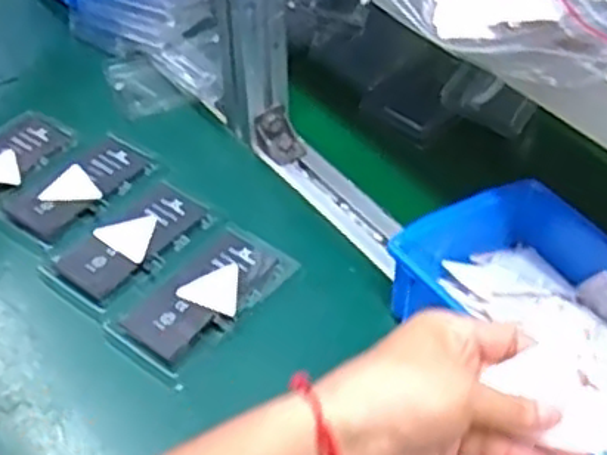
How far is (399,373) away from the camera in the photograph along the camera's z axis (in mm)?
376

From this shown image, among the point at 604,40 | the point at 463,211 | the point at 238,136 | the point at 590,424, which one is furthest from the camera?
the point at 238,136

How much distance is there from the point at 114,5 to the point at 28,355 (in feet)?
1.342

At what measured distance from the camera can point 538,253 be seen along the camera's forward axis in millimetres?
607

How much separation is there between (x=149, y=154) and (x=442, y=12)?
341mm

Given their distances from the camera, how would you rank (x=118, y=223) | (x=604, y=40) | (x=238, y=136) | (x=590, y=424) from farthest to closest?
(x=238, y=136)
(x=118, y=223)
(x=590, y=424)
(x=604, y=40)

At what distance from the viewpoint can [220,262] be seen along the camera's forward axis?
613 millimetres

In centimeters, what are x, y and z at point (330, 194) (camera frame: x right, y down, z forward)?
(2.2, -2.7, 68.8)

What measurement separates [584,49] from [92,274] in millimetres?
378

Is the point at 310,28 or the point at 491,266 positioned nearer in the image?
the point at 491,266

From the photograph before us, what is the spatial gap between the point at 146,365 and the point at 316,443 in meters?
0.209

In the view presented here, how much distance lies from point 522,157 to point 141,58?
0.463m

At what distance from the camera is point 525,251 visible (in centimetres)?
60.3

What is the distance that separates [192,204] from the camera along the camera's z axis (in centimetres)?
65.8

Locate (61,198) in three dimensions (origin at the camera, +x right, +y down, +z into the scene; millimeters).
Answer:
(-187, -22, 663)

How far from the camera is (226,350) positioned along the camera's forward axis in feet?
1.851

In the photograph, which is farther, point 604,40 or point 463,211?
point 463,211

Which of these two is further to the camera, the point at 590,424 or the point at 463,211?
the point at 463,211

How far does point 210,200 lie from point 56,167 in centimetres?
12.8

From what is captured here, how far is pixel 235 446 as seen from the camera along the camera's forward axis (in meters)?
0.379

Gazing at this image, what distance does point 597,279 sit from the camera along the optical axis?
22.16 inches

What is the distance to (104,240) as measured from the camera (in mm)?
635

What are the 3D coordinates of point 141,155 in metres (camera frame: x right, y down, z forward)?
(-0.133, -0.058, 0.699)
